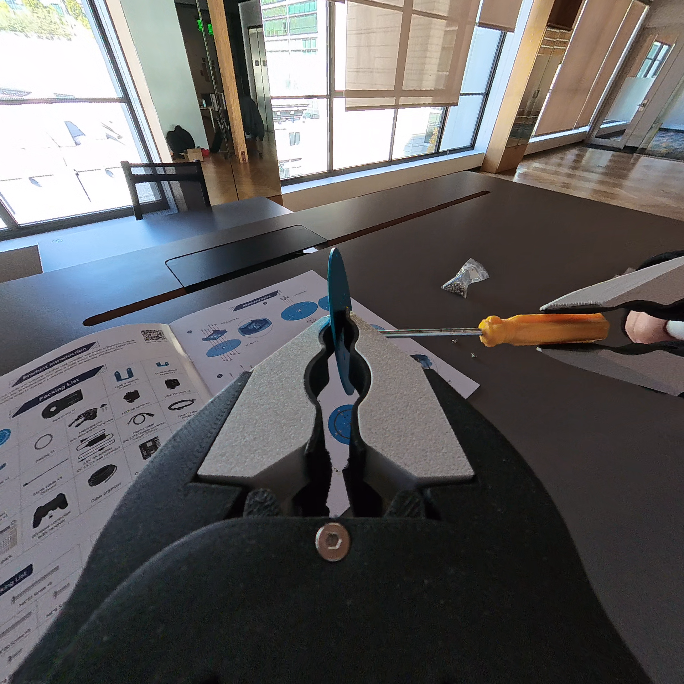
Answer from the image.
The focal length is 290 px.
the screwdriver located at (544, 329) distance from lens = 16 cm.
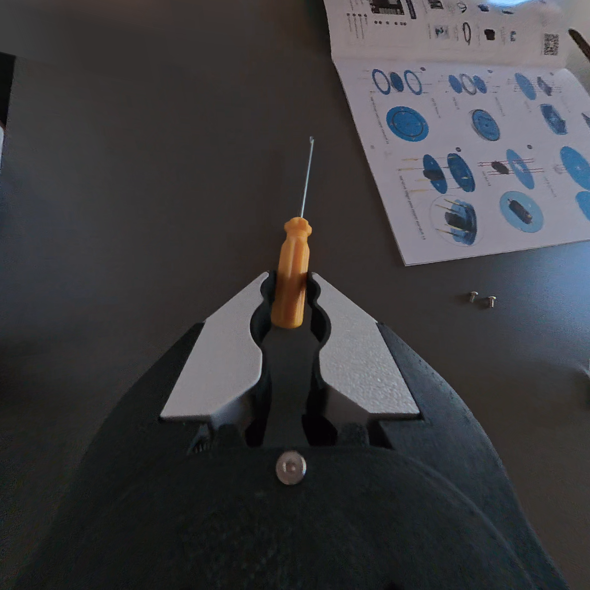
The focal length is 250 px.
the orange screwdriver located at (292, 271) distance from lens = 14 cm.
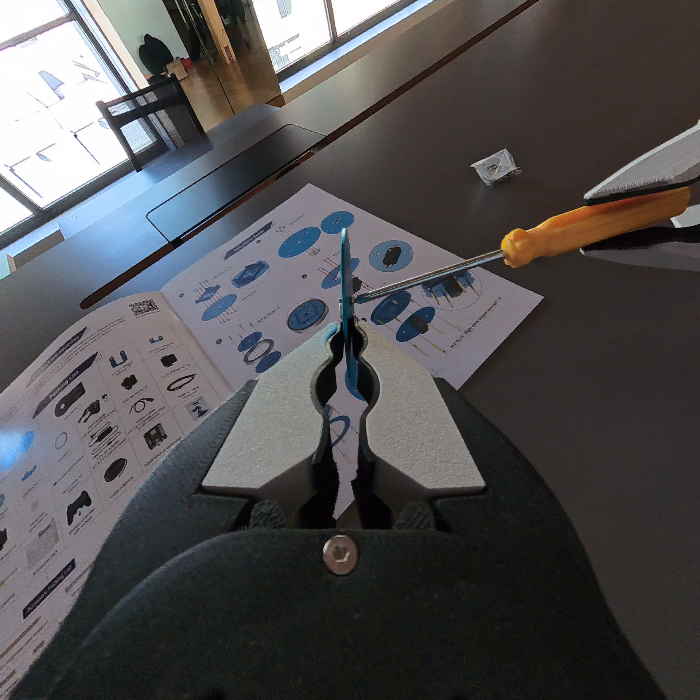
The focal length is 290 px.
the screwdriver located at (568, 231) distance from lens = 13 cm.
